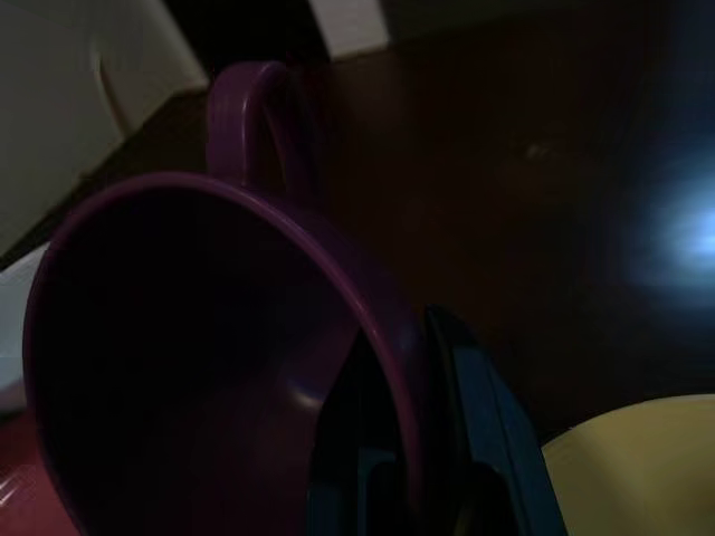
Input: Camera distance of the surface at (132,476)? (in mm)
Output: ~103mm
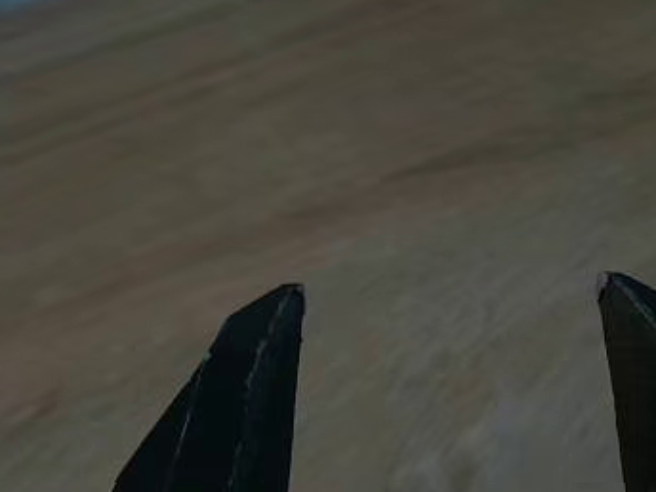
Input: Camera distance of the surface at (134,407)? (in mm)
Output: ~253mm
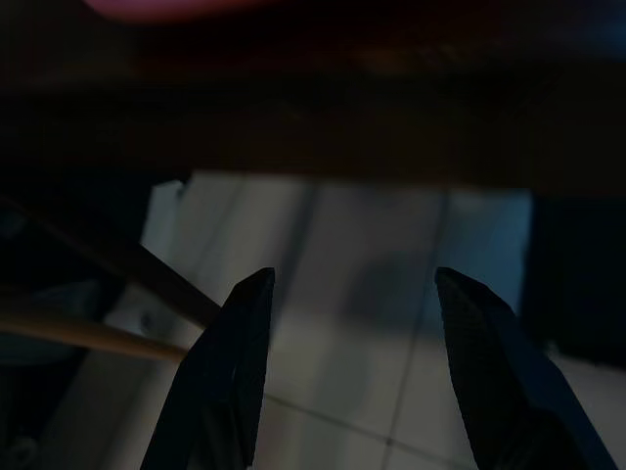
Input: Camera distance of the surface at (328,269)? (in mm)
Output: ~870mm
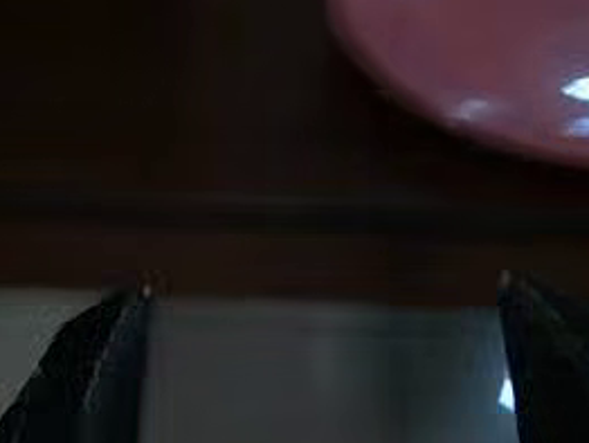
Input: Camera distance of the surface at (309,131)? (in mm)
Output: ~314mm
